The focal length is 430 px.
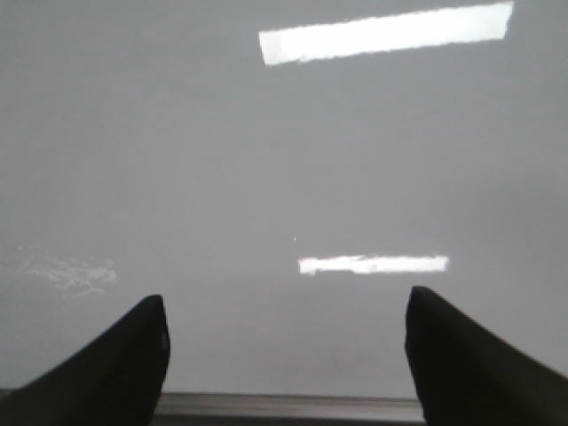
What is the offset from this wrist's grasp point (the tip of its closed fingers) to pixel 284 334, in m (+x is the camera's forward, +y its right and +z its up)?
(0.248, -0.003, -0.077)

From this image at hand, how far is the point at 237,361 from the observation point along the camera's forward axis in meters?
0.367

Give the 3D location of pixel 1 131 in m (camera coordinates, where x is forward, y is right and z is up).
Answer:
(0.427, -0.279, 0.070)

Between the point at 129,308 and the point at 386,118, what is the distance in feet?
0.919

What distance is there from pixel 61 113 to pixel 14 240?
0.416ft

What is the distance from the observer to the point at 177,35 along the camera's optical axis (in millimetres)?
416

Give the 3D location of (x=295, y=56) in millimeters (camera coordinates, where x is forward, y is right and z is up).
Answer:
(397, 8, 134)

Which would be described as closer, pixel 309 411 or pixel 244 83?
pixel 309 411

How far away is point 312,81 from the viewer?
39.2cm

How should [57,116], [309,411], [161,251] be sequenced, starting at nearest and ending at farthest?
[309,411] < [161,251] < [57,116]

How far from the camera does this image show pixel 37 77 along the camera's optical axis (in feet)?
1.412

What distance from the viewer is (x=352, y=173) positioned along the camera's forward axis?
376 mm

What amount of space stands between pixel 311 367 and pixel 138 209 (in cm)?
20.6

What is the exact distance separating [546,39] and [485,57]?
0.051m

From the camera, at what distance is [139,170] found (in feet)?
1.320

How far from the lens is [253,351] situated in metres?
0.366

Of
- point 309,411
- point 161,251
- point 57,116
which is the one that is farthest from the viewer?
point 57,116

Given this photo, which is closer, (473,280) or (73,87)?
(473,280)

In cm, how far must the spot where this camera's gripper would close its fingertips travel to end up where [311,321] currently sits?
25.6

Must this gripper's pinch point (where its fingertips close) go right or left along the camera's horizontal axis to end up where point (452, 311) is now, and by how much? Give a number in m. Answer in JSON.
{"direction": "right", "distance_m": 0.037}

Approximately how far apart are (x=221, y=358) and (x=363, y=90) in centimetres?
26.2

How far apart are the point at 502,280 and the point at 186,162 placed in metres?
0.286

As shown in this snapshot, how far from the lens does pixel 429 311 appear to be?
101mm

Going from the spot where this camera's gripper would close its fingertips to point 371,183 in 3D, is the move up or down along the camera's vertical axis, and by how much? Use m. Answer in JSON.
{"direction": "up", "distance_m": 0.050}

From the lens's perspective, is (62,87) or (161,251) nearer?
(161,251)

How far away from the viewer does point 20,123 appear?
0.426m

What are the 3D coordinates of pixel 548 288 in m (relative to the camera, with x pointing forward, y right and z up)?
(0.345, 0.206, -0.067)
